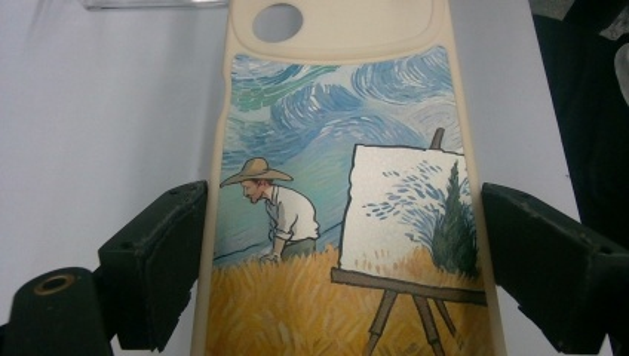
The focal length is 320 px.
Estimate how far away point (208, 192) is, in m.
0.083
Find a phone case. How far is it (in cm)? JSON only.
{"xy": [346, 270], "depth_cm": 7.5}
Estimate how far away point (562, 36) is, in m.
0.307
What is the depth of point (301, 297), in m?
0.073
